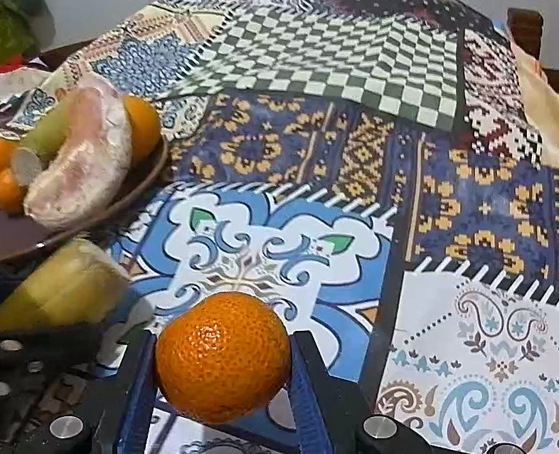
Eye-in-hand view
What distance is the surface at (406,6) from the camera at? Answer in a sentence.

The range from the camera to the surface at (406,6) is 453 millimetres.

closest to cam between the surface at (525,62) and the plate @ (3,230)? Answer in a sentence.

Comparing the surface at (525,62) with the plate @ (3,230), the nearer to the camera is the plate @ (3,230).

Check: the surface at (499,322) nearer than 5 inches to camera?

no

